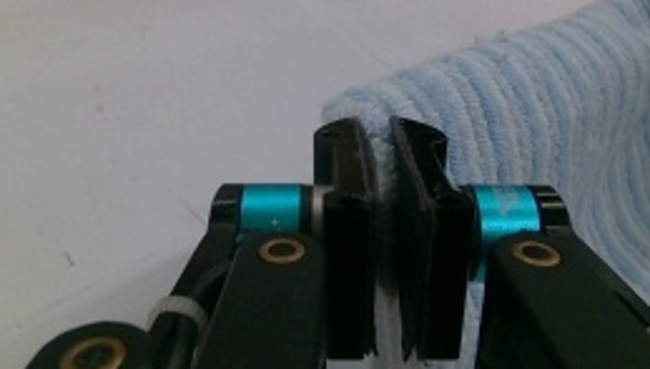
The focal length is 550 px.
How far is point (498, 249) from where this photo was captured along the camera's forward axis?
0.070 metres

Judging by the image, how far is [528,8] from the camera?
407mm

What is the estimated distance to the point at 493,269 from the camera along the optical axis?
7.1 cm

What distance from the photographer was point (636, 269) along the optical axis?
209 mm

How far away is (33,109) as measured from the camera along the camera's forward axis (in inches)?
8.12

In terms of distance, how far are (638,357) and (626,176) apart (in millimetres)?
193

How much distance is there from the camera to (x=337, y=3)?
0.329 meters

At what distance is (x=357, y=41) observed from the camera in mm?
304

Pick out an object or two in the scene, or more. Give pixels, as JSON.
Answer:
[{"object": "towel", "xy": [565, 114]}]

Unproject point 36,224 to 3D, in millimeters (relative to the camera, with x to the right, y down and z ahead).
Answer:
(-92, 13, 175)

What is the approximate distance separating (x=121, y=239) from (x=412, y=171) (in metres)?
0.128

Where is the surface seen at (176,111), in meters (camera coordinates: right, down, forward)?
(-0.062, -0.031, 0.227)

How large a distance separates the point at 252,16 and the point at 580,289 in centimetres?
26.2

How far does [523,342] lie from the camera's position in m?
0.062

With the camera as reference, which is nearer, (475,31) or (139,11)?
(139,11)

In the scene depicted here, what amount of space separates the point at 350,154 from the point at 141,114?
0.509 feet

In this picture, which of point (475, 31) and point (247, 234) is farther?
point (475, 31)

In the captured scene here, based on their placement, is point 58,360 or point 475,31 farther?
point 475,31
